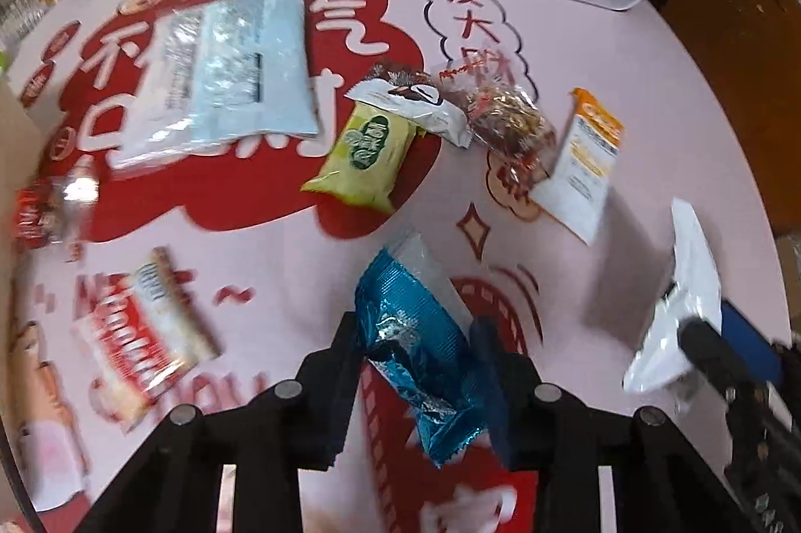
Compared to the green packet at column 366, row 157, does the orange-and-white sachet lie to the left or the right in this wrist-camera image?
right
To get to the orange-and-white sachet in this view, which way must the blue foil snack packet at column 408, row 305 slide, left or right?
right
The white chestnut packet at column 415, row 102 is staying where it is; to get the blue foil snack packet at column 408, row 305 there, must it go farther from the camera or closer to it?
farther
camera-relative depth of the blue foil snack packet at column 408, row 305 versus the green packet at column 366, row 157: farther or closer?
closer
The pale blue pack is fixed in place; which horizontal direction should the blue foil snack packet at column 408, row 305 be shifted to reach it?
left
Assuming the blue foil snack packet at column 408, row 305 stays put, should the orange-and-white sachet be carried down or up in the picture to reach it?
down
